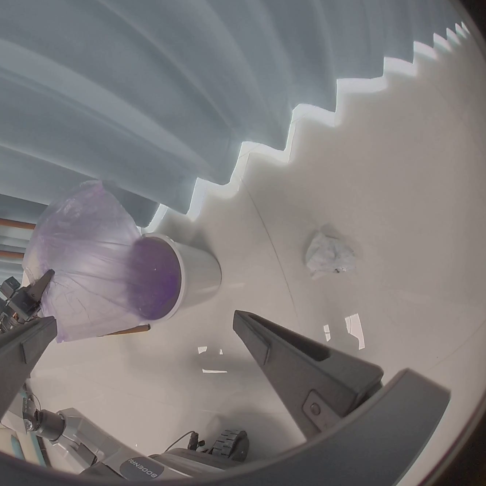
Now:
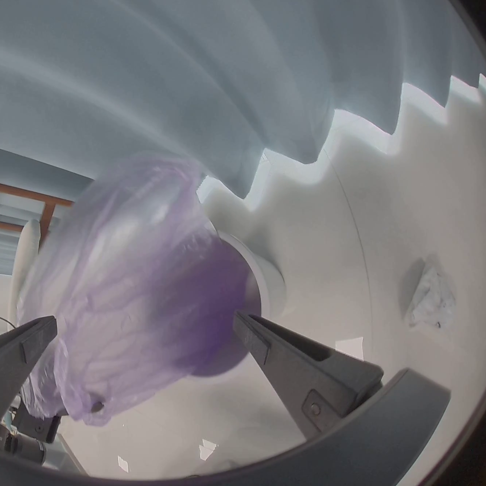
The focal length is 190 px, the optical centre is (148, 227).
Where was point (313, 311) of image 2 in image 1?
[242, 281]
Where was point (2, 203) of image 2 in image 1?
[9, 235]
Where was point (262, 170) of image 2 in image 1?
[197, 192]
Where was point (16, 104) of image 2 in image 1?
[32, 169]
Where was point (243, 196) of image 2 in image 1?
[185, 212]
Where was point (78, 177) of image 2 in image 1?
hidden
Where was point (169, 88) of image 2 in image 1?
[123, 159]
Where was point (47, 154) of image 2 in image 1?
[52, 199]
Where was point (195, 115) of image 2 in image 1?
[140, 170]
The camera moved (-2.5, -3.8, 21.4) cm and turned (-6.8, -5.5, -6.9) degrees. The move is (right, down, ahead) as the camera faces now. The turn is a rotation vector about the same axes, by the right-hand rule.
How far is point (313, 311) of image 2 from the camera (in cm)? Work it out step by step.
Match in image 1: (242, 281)
Lens distortion: too large to triangulate
Depth ≈ 28.6 cm
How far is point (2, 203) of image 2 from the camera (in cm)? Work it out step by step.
Match in image 1: (9, 235)
Lens distortion: too large to triangulate
Depth ≈ 56.0 cm
